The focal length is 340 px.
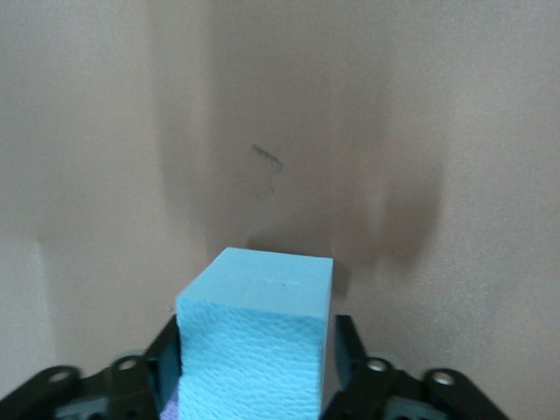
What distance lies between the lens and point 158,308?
0.22 meters

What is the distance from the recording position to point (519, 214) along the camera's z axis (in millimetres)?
146

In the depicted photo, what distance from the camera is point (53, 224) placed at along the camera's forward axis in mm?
237

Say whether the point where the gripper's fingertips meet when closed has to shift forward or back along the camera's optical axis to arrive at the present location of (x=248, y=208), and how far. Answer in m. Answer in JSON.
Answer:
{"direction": "forward", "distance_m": 0.023}

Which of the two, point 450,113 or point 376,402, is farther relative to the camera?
point 450,113

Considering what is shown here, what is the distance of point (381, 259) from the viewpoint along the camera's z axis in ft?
0.56

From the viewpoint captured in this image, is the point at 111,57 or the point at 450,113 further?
the point at 111,57

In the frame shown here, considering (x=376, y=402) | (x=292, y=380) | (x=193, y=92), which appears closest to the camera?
(x=376, y=402)

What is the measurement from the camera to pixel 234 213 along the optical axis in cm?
19.0

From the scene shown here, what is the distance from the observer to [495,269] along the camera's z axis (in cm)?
15.4

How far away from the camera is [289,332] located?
0.406 feet

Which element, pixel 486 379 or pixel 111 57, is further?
pixel 111 57

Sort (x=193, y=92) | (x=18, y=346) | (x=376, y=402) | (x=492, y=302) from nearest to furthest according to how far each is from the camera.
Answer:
1. (x=376, y=402)
2. (x=492, y=302)
3. (x=193, y=92)
4. (x=18, y=346)

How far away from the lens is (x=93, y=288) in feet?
0.78

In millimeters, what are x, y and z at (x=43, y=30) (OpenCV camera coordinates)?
(-146, -112, 205)

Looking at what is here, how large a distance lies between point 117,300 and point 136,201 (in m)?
0.07

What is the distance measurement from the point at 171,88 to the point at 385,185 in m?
0.13

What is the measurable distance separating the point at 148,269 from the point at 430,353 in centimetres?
17.2

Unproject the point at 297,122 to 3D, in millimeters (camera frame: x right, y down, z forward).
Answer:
(7, -45, 168)

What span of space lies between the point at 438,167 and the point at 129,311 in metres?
0.21

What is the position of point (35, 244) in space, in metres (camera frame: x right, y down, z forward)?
(-0.182, 0.023, 0.247)

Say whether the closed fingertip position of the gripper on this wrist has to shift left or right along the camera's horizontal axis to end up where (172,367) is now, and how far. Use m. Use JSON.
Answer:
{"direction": "left", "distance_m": 0.033}

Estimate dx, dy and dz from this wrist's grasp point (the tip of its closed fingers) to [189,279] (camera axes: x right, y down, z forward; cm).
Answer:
(-4.7, -2.2, 4.5)

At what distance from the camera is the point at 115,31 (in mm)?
190

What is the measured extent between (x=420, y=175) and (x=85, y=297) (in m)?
0.24

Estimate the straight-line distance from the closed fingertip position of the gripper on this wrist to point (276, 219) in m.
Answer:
0.06

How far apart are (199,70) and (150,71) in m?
0.03
